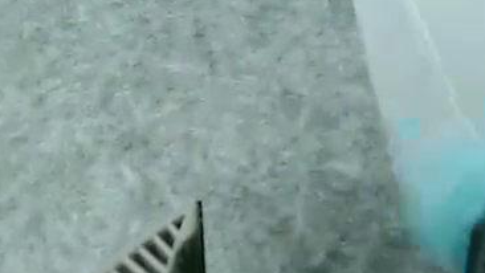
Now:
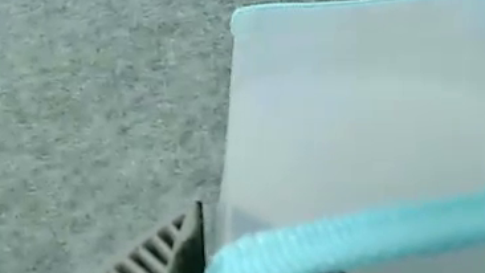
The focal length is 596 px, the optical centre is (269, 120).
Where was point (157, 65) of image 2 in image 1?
[67, 23]
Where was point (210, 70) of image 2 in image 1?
[125, 22]
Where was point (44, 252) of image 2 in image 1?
out of view
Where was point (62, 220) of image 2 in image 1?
out of view
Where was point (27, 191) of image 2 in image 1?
out of view
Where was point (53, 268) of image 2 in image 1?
out of view
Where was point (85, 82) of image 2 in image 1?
out of view
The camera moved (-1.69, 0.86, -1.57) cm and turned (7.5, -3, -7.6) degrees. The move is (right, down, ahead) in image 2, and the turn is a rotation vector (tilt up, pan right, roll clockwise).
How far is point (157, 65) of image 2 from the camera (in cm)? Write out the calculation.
Match in image 1: (67, 23)
Lens distortion: small
Corrected for the turn = (67, 23) rotated by (-7.5, 3, 7.6) degrees = (113, 80)
Parallax in x = 113 - 157 = -44 px
Pixels from centre = 113 - 269 = -156 px
Depth = (focal length * move right - pixels from centre * move ahead) / parallax = (596 * (-1.69) - (-156) * (-1.57)) / (-44) = (-1007.24 - 244.92) / (-44) = -1252.16 / (-44) = 28.5 cm
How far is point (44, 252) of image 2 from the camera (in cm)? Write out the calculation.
Match in image 1: out of view, so can't triangulate
Estimated depth ~ 23.4 cm
